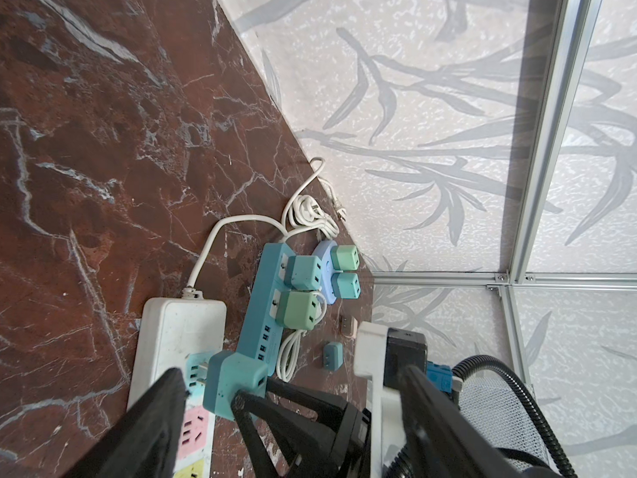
To align with the gripper, the plug must be shifted in the image frame to the right.
Pushing the white power strip at column 171, row 336 to the blue power strip at column 265, row 318 moves it, in depth from the camera, farther
In the camera's frame, moving the white power strip at column 171, row 336 to where the plug at column 236, row 381 is takes 58 millimetres to the right, 27 millimetres down and 15 millimetres back.
As viewed by the camera, the gripper fingers sit, relative to the blue power strip at column 265, row 318, on the right.
